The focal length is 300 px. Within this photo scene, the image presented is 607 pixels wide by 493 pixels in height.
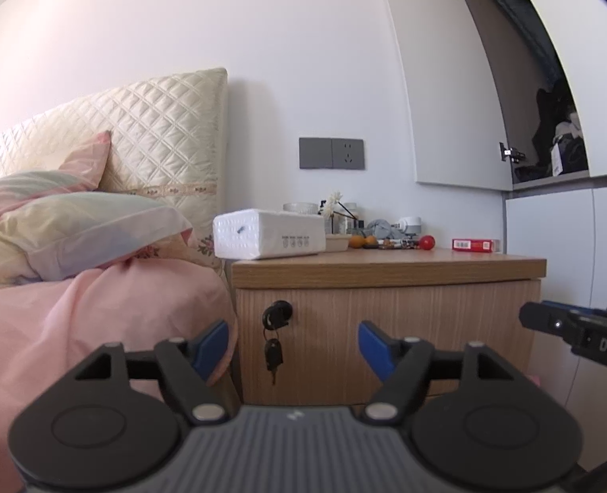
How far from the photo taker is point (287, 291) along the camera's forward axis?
293mm

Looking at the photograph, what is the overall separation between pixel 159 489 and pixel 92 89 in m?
1.094

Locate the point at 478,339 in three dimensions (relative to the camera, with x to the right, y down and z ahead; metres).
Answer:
(0.213, 0.111, 0.297)

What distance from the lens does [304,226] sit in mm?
387

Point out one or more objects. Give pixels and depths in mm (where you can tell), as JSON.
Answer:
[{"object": "grey wall socket", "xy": [332, 153], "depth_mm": 729}, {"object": "white wardrobe", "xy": [557, 239]}, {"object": "white tissue box", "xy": [269, 233], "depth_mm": 334}, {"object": "red packet", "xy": [475, 245], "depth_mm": 442}, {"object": "pink cover", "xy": [81, 330], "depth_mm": 164}, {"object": "red ball", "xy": [426, 242], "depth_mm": 519}]

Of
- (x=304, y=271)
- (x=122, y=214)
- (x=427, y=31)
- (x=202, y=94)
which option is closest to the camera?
(x=304, y=271)

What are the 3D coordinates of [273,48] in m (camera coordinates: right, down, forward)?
(-0.084, -0.575, 0.709)

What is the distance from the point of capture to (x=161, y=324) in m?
0.275

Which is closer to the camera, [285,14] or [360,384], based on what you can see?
[360,384]

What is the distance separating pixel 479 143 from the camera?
0.717m

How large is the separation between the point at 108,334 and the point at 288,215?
0.244 metres

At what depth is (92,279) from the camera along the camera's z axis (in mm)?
237

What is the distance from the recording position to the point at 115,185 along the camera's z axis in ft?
1.852

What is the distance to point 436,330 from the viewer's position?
11.69 inches

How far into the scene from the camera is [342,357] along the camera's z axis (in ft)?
0.977

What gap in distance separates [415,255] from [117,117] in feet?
2.387

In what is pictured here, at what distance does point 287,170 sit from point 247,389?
557 millimetres

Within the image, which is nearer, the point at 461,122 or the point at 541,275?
the point at 541,275
